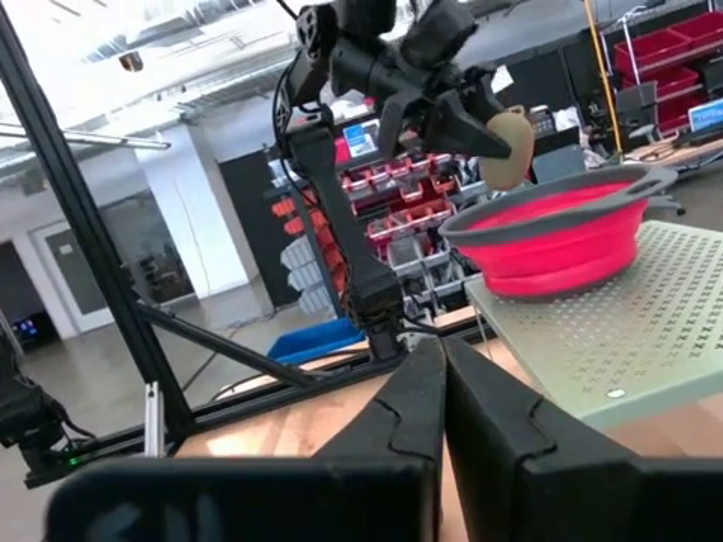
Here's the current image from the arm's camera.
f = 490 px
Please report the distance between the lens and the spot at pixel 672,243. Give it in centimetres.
45.0 centimetres
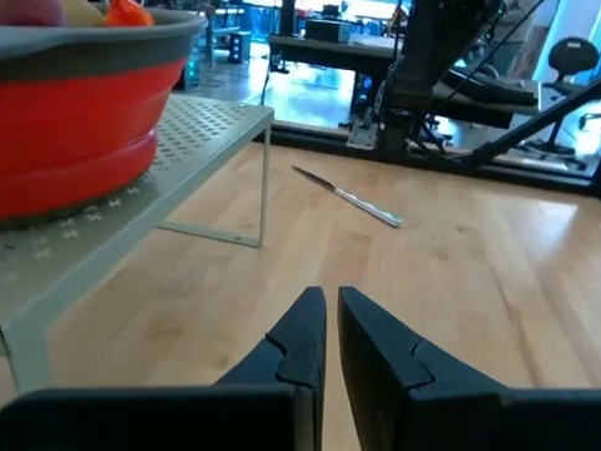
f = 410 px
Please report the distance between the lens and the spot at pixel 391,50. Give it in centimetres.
115.1 centimetres
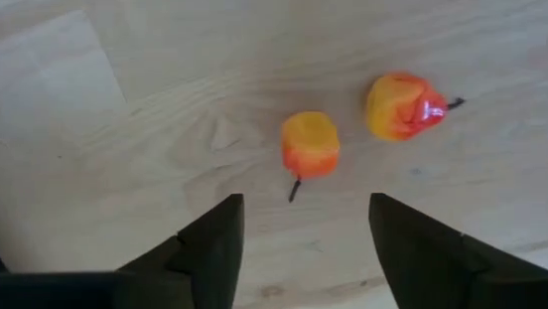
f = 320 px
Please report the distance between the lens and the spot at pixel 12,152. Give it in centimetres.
18.8 centimetres
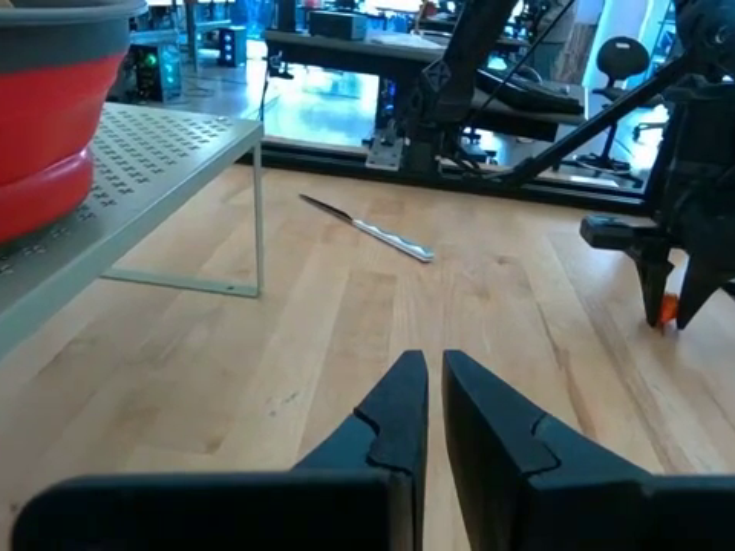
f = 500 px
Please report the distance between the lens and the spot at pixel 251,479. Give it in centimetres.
3.6 centimetres
